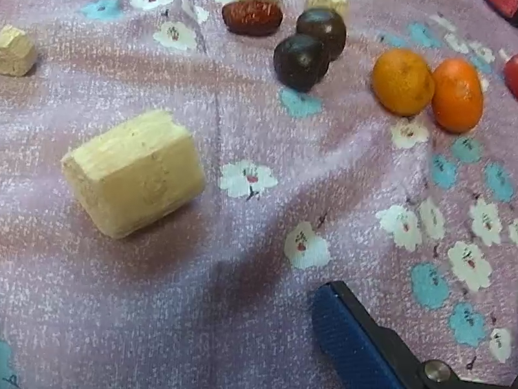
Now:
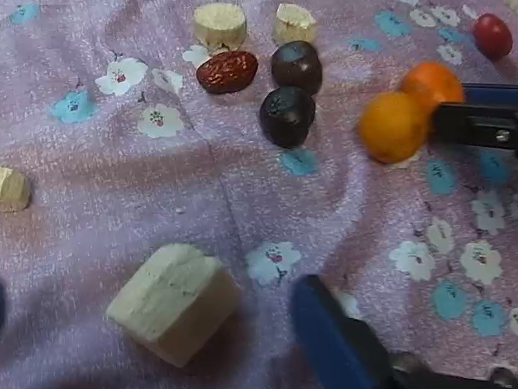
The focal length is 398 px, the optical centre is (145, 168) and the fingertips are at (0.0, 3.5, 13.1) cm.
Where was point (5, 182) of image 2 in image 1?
[15, 39]
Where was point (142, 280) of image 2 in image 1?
[109, 131]
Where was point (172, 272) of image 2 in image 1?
[138, 125]
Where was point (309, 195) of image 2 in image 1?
[301, 136]
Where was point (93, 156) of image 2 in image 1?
[104, 44]
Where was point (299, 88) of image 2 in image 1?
[318, 40]
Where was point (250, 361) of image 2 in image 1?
[195, 259]
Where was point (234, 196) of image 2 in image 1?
[226, 113]
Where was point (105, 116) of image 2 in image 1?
[127, 18]
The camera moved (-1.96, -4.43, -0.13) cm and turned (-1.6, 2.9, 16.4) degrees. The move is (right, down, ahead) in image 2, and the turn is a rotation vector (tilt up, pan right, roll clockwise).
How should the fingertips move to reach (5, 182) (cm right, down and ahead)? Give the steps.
Same point in image 1: (15, 39)
Lens distortion: noticeable, but triangulation still works here
With the camera's turn undone = (15, 39) rotated by (1.6, -2.9, -16.4) degrees = (-43, 70)
Disparity in y = 70 - 182 = -112 px
Pixels from centre = 70 - 168 = -98 px
Depth = (focal length * move down - pixels from centre * move ahead) / disparity = (398 * (-4.43) - (-98) * (-0.13)) / (-112) = (-1763.14 - 12.74) / (-112) = -1775.88 / (-112) = 15.9 cm
Right of the camera: about -5.8 cm
Down from the camera: about 0.6 cm
From the fingertips = (right, down, depth) - fingertips = (-5.8, 0.6, 15.9) - (0.0, 3.5, 13.1) = (-5.8, -2.9, 2.8) cm
Between the fingers? no
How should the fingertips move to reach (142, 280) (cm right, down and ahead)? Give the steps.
Same point in image 1: (109, 131)
Lens distortion: small
With the camera's turn undone = (109, 131) rotated by (1.6, -2.9, -16.4) degrees = (78, 134)
Disparity in y = 134 - 280 = -146 px
Pixels from centre = 134 - 168 = -34 px
Depth = (focal length * move down - pixels from centre * move ahead) / disparity = (398 * (-4.43) - (-34) * (-0.13)) / (-146) = (-1763.14 - 4.42) / (-146) = -1767.56 / (-146) = 12.1 cm
Right of the camera = (x - centre x) * depth / focal length = (142 - 145) * 12.1 / 398 = -0.1 cm
Down from the camera = (y - centre y) * depth / focal length = (280 - 168) * 12.1 / 398 = 3.4 cm
From the fingertips = (right, down, depth) - fingertips = (-0.1, 3.4, 12.1) - (0.0, 3.5, 13.1) = (-0.1, -0.1, -1.0) cm
Between the fingers? yes
